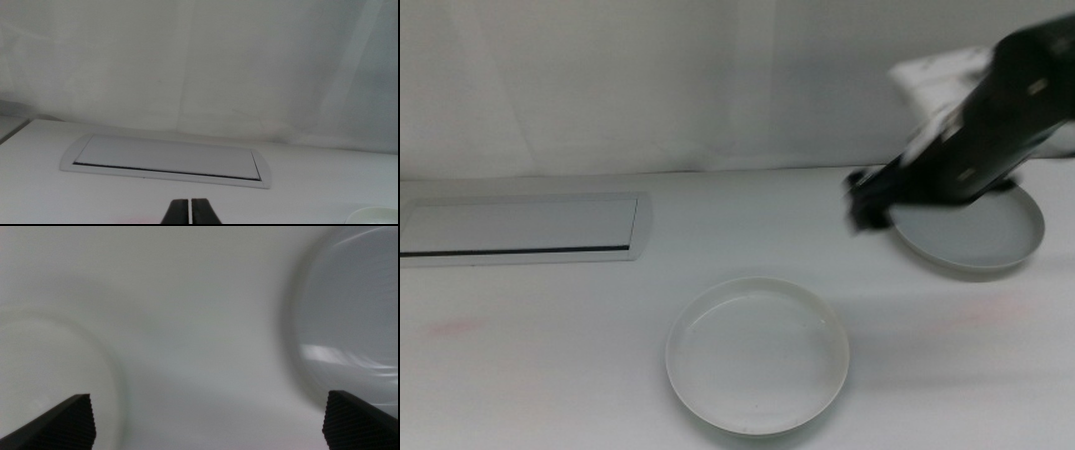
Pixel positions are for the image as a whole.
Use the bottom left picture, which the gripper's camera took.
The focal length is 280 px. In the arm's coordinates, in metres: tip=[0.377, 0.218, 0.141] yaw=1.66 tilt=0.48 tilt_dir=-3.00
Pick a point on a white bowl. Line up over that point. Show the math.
White bowl: pixel (50, 363)
Spot straight below the gripper: (210, 391)
Error right in the picture ≈ -0.145 m
Error up in the picture ≈ 0.025 m
Picture right, in the arm's axes = (cos(yaw), sin(yaw)) = (cos(1.66), sin(1.66)) = (-0.089, 0.996)
Picture up, in the arm's axes = (-sin(yaw), cos(yaw)) = (-0.996, -0.089)
Move = error right × picture right + error up × picture up = -0.145 × (-0.089, 0.996) + 0.025 × (-0.996, -0.089) = (-0.012, -0.147) m
New position = tip + move = (0.377, 0.218) + (-0.012, -0.147) = (0.365, 0.071) m
Distance to move = √((-0.012)² + (-0.147)²) = 0.147 m
Lined up already (within 0.02 m)? 0.147 ≥ 0.02, so no
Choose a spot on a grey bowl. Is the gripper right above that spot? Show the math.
Grey bowl: pixel (354, 332)
Spot straight below the gripper: (210, 391)
Error right in the picture ≈ 0.132 m
Error up in the picture ≈ 0.054 m
Picture right, in the arm's axes = (cos(yaw), sin(yaw)) = (cos(1.66), sin(1.66)) = (-0.089, 0.996)
Picture up, in the arm's axes = (-sin(yaw), cos(yaw)) = (-0.996, -0.089)
Move = error right × picture right + error up × picture up = 0.132 × (-0.089, 0.996) + 0.054 × (-0.996, -0.089) = (-0.066, 0.127) m
New position = tip + move = (0.377, 0.218) + (-0.066, 0.127) = (0.311, 0.345) m
Distance to move = √((-0.066)² + 0.127²) = 0.143 m
Lined up (within 0.02 m)? 0.143 ≥ 0.02, so no
